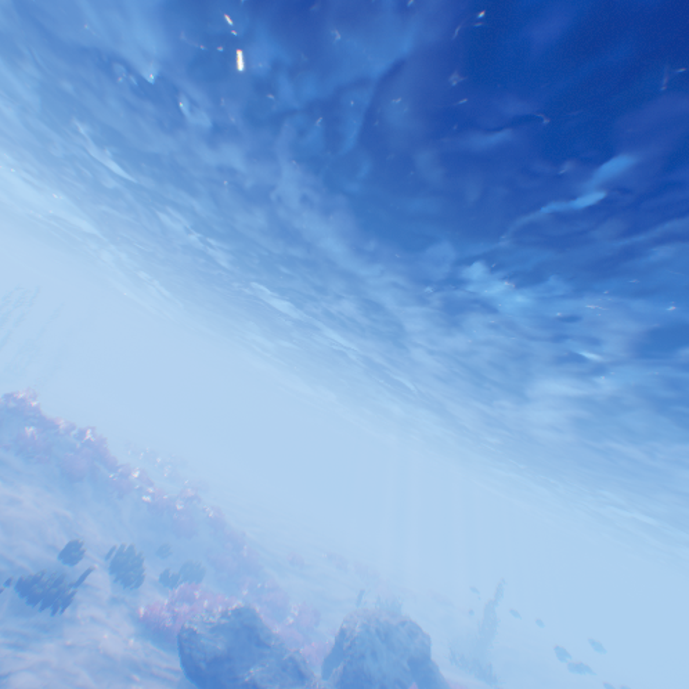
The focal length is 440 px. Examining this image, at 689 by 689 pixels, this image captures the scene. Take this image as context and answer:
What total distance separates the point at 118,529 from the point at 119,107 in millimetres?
16737

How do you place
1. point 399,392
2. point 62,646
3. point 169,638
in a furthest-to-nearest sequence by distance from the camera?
1. point 399,392
2. point 169,638
3. point 62,646

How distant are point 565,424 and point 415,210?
1572 cm

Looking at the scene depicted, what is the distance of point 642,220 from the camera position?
8.14 metres

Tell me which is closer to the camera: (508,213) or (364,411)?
(508,213)

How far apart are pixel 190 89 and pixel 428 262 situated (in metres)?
7.87

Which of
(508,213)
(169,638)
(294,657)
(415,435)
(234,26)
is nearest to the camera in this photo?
(234,26)

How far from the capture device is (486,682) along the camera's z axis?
2557 centimetres

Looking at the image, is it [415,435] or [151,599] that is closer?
[151,599]

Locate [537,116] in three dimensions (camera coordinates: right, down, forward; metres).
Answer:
(3.20, -3.79, 7.04)

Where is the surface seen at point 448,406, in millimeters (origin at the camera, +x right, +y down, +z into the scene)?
(6811, 3876, 29463)

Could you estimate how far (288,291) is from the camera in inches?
867

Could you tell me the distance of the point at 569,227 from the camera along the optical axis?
9.15 metres

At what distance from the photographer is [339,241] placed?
14.4 meters

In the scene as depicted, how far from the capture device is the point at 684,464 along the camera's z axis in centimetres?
1958

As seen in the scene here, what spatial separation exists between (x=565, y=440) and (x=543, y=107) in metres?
21.7

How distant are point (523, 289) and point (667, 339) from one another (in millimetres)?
3667

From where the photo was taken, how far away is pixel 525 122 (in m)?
7.24

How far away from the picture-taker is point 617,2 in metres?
5.10

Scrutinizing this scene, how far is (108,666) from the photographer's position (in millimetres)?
11710

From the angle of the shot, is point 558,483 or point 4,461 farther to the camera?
point 558,483

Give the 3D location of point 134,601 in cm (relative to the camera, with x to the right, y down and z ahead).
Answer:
(-691, 835, 1535)

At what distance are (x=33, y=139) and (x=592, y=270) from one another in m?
21.9
